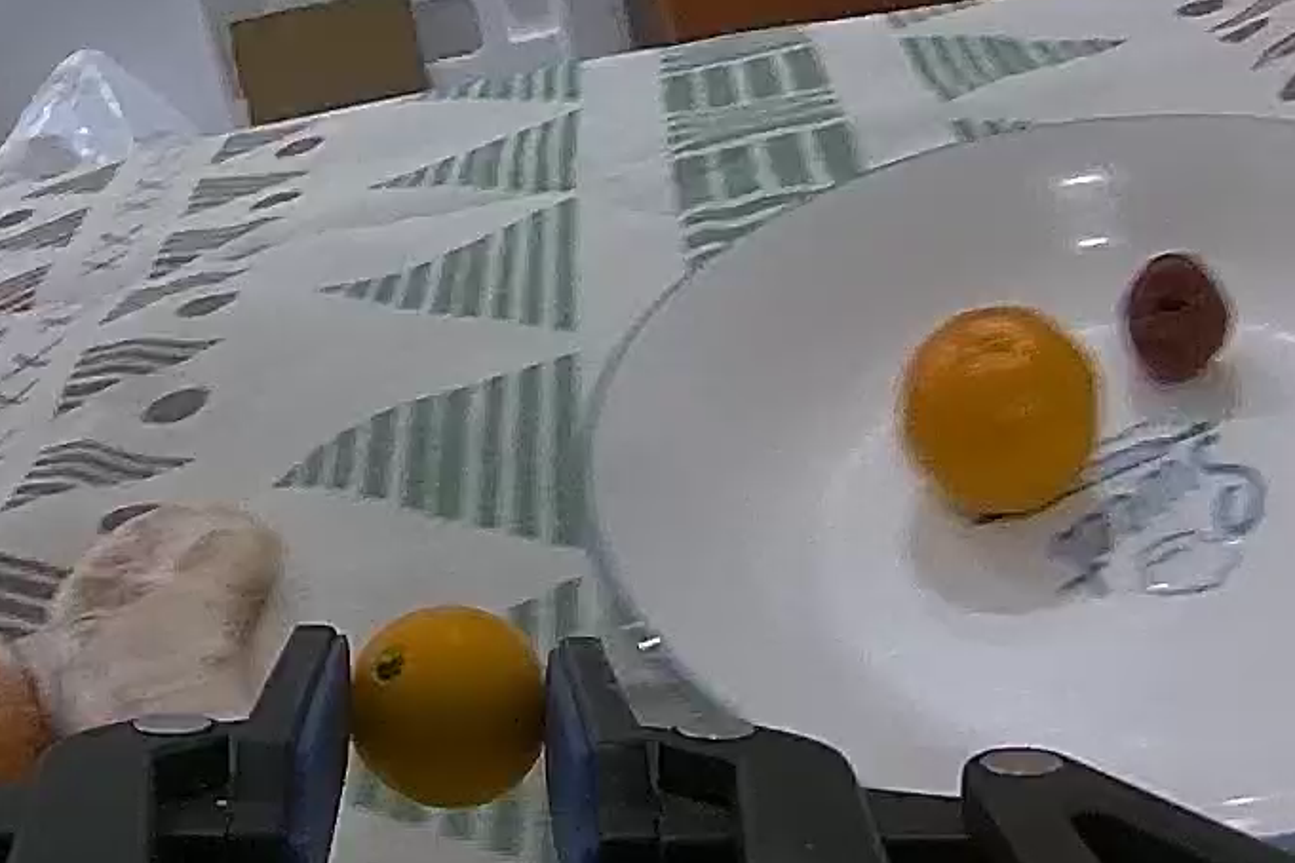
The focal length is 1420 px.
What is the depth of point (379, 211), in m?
0.46
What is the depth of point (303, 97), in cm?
181.4
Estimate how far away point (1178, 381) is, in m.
0.27
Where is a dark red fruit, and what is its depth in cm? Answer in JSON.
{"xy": [1172, 308], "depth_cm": 26.1}
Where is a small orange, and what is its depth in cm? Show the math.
Pixel: (1003, 394)
Endpoints: (1000, 306), (1000, 514)
Apparent span = 514 - 306 = 208 px
True span ≈ 3.8 cm
Depth = focal length × true span / apparent span = 1420 × 3.8 / 208 = 25.9 cm
